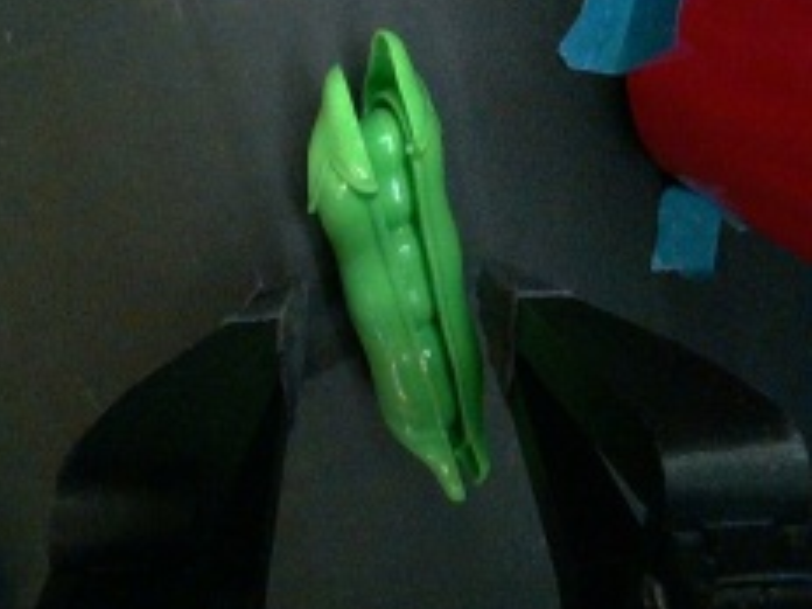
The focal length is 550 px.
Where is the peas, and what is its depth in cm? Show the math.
Location: (383, 194)
Endpoints: (340, 281), (460, 259)
Apparent span = sqrt((460 - 340)**2 + (281 - 259)**2) = 122 px
True span ~ 3.2 cm
Distance = focal length * true span / apparent span = 550 * 3.2 / 122 = 14.4 cm
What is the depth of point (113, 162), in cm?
14.5
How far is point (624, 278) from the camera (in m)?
0.178
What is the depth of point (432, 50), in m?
0.158
